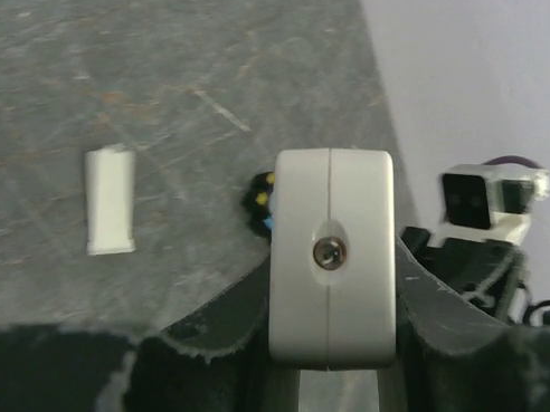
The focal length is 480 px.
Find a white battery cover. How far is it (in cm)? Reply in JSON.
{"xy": [110, 200], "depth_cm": 29.5}
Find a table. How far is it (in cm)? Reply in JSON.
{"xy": [31, 40], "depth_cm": 27.3}
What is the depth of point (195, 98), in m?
0.38
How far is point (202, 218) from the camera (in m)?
0.36
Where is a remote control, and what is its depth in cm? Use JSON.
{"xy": [331, 241], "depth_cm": 7.4}
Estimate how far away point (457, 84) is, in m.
0.71
